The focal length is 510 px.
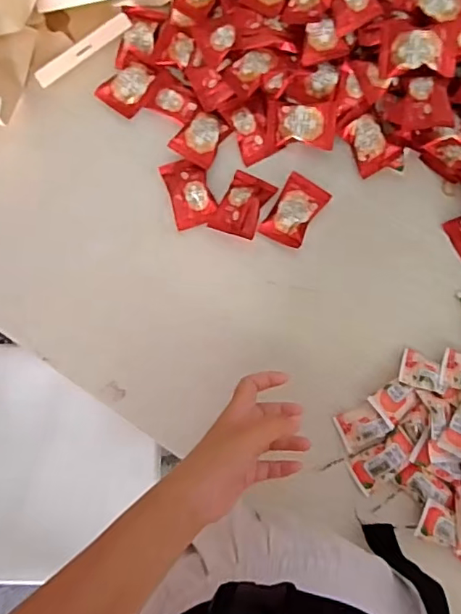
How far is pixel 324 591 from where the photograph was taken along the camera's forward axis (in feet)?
1.291

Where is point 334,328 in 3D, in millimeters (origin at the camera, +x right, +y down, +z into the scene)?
(116, 22, 565)

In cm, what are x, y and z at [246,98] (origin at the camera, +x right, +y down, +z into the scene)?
(1.8, -23.8, 56.6)

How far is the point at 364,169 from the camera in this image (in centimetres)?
56.8

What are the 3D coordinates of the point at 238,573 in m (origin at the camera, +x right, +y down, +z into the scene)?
(0.008, 0.207, 0.425)

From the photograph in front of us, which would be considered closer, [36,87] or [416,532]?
[416,532]

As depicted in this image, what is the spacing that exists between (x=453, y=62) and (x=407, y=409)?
36.9 cm

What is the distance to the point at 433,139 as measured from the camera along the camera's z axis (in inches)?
21.12

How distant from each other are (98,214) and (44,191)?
0.217 ft

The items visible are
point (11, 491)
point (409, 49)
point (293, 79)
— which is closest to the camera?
point (409, 49)

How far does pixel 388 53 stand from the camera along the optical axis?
1.709 feet

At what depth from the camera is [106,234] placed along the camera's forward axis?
603 mm

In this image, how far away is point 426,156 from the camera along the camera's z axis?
56.9cm

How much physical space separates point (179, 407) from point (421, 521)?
27.5 centimetres

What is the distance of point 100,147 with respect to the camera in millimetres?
605

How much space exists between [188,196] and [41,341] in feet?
0.759

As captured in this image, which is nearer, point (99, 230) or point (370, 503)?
point (370, 503)

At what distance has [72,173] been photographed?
60.3 centimetres

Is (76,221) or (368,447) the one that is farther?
(76,221)

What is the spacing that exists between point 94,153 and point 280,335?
0.996 ft

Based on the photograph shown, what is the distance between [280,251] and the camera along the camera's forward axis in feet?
1.880

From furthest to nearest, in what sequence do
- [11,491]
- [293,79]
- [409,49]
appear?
[11,491]
[293,79]
[409,49]

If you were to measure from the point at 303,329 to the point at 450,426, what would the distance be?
179 mm
